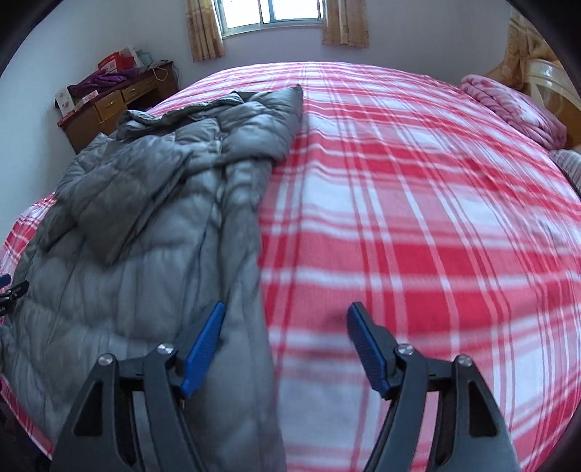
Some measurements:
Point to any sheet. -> [417, 217]
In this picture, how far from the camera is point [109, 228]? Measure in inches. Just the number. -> 5.9
